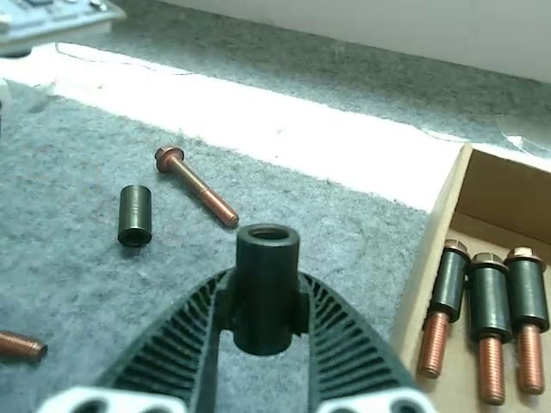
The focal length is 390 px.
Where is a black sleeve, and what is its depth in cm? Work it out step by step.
Pixel: (266, 275)
Opposite edges: (262, 356), (270, 223)
Apparent size = √((270 - 262)² + (356 - 223)²) = 133 px
True size ≈ 4.1 cm
Depth = focal length × true size / apparent size = 390 × 4.1 / 133 = 12.0 cm
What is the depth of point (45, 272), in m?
0.21
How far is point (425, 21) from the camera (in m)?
0.38
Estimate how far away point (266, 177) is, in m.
0.27
